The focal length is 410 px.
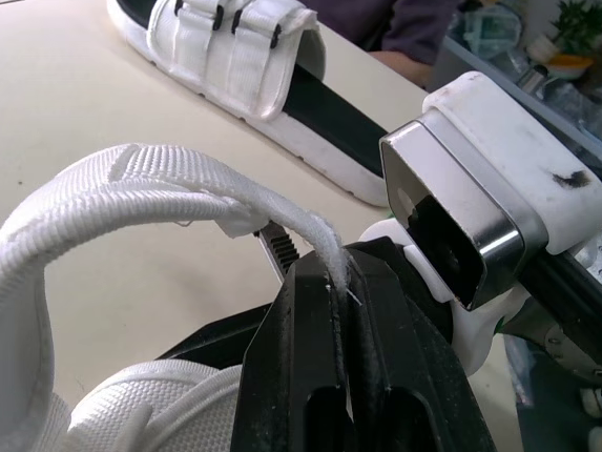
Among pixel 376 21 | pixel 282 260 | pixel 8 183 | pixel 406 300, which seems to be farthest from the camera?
pixel 376 21

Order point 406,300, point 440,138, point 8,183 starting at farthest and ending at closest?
point 8,183, point 440,138, point 406,300

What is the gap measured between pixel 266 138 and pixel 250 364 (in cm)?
25.9

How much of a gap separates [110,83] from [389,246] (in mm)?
229

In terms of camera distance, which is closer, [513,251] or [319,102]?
[513,251]

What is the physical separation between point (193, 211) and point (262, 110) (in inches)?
9.44

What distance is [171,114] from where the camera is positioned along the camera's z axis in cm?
27.5

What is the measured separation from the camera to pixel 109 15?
32.6 cm

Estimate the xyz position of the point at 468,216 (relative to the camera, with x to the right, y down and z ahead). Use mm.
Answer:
(37, -2, 91)

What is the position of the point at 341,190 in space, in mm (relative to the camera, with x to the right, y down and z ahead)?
(30, -26, 307)

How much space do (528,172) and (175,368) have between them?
0.094 metres

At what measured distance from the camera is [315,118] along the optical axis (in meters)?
0.301

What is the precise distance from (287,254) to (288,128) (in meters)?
0.181

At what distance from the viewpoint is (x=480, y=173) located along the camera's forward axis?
0.305 feet

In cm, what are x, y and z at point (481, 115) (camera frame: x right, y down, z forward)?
(4.2, -2.6, 9.7)

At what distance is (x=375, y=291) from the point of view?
0.072m

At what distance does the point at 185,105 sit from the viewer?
28.7 centimetres

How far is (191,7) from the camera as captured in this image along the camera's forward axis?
0.886ft

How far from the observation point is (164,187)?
0.065 metres

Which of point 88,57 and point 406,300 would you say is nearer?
point 406,300

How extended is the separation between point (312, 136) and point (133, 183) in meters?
0.239

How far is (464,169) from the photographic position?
9.4 cm
